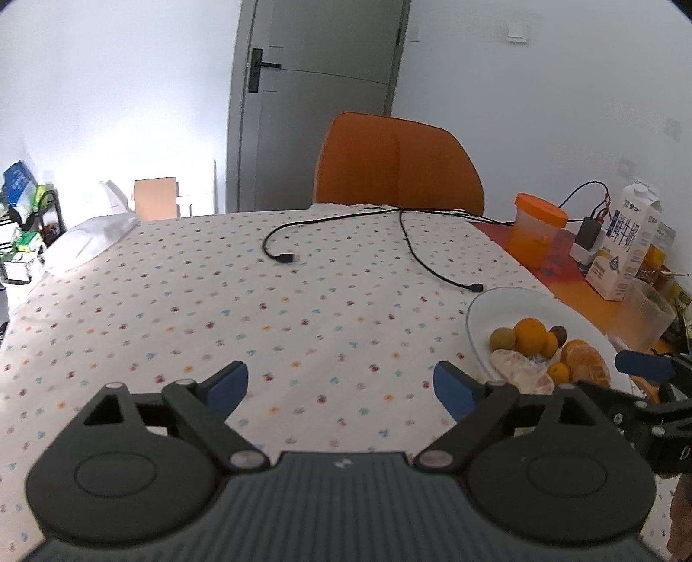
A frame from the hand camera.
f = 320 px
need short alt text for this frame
Robot gripper over a dotted tablecloth with fruit and cables
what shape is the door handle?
It's a straight horizontal lever on an upright rectangular backplate.
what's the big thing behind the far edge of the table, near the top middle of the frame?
An orange-brown chair back
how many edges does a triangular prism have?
9 edges
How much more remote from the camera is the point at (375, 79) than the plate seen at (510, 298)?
1.147 m
